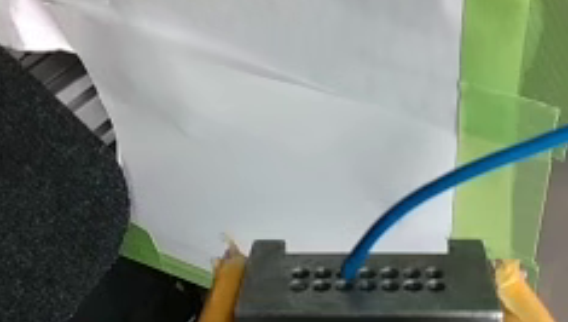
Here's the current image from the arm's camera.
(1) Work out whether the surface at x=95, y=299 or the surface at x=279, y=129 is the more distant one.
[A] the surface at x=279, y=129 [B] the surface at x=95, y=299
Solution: B
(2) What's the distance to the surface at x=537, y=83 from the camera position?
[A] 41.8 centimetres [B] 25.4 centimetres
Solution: B
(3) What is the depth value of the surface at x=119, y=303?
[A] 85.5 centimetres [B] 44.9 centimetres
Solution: A
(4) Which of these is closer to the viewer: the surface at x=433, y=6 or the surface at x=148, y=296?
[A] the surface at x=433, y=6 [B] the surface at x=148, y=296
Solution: A
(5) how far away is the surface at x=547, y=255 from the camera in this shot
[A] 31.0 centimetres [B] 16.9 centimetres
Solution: A
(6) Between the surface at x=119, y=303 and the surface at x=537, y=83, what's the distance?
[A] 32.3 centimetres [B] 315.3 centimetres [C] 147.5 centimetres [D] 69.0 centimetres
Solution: D
